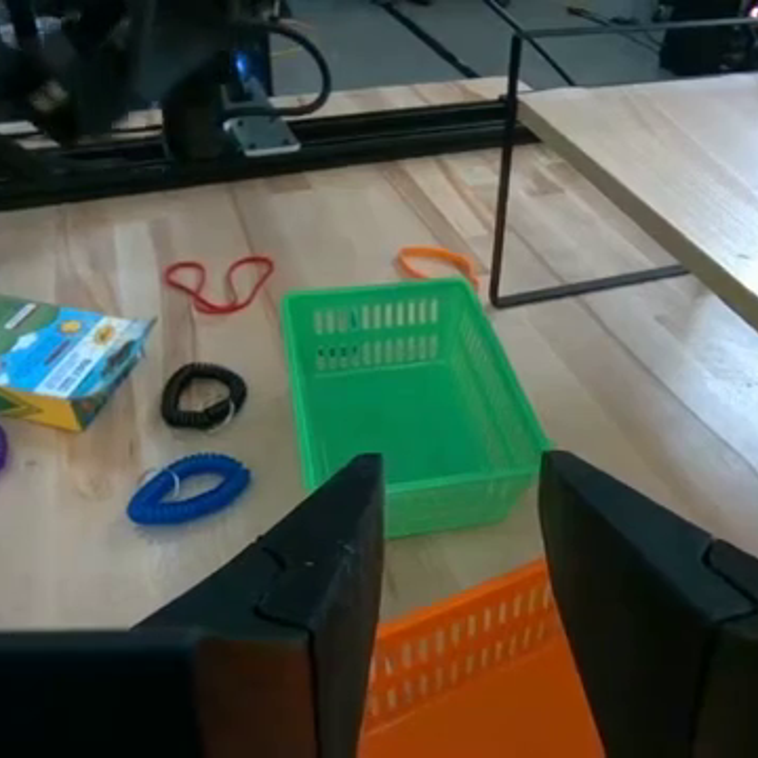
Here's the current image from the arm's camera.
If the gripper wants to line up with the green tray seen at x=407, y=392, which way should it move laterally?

left

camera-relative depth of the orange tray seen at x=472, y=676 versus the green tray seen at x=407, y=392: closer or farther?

closer

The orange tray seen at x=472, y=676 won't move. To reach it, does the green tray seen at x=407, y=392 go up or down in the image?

down

